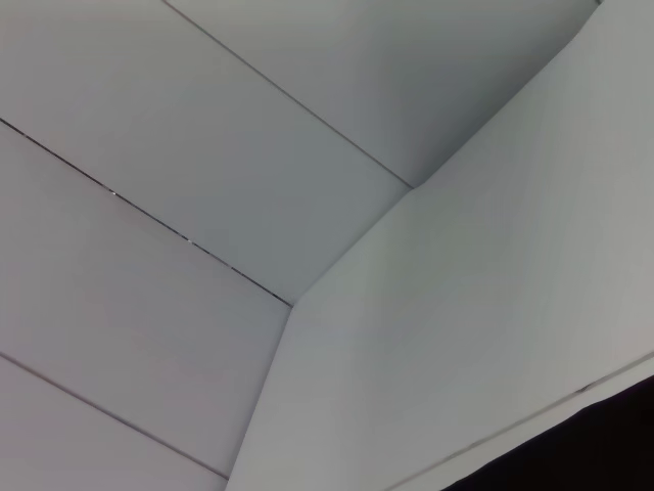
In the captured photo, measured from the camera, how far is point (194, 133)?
106.1 centimetres

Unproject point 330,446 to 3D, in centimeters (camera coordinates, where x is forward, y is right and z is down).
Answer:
(75.3, -0.3, 24.1)

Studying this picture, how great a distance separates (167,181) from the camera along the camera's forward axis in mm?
1131

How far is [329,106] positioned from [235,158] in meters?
0.199

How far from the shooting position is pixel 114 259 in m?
1.107

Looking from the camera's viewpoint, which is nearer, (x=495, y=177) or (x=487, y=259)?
(x=487, y=259)

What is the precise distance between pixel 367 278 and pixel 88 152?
549mm

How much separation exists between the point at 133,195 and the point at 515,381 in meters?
0.854

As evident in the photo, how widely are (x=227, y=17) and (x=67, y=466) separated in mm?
693

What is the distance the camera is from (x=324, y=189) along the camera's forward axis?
1.098m

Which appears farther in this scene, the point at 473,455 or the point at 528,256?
the point at 528,256

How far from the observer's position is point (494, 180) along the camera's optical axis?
0.797 meters

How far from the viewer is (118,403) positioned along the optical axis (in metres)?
0.981

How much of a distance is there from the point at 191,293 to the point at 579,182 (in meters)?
0.762

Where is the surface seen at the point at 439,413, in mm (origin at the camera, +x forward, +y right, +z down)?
(586, 101, 156)

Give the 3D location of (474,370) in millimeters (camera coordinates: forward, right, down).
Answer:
(579, 132, 115)

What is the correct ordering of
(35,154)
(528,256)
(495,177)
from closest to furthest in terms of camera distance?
(528,256) → (495,177) → (35,154)

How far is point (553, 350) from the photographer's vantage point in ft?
1.634

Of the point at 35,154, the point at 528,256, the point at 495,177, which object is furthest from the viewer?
the point at 35,154

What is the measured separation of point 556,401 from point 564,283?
11.7 centimetres

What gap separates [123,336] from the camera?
104.3 centimetres

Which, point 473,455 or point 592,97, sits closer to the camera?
point 473,455

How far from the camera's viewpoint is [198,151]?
3.551 feet
